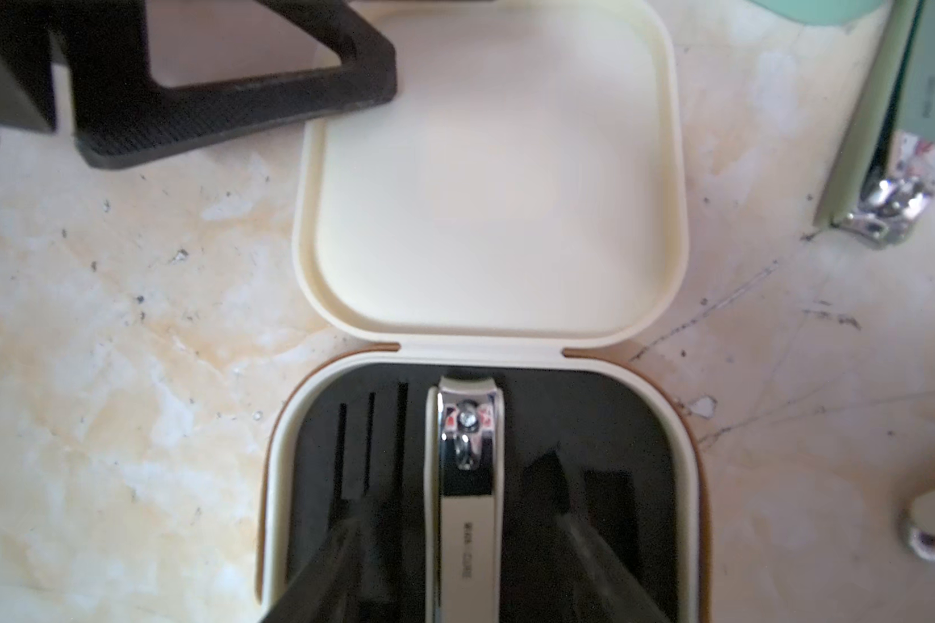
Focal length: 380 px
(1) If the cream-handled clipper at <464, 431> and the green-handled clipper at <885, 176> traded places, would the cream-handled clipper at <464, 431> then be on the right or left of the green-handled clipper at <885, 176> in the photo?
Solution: right
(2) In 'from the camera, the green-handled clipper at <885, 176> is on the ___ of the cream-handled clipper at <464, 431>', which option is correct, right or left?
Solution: right
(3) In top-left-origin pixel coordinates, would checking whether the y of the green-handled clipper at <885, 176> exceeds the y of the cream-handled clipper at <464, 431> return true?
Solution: no
